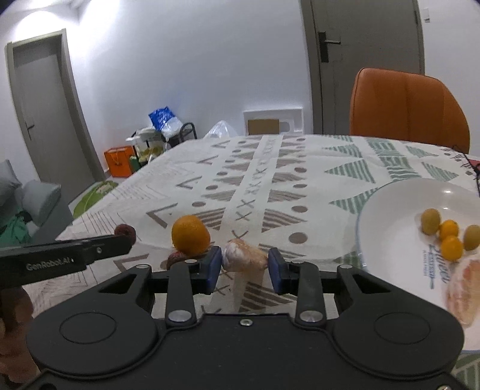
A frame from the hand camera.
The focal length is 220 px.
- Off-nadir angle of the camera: 57 deg
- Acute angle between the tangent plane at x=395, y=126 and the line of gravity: 21 deg
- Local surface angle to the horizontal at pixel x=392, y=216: 43 deg
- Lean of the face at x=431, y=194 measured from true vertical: 49 deg
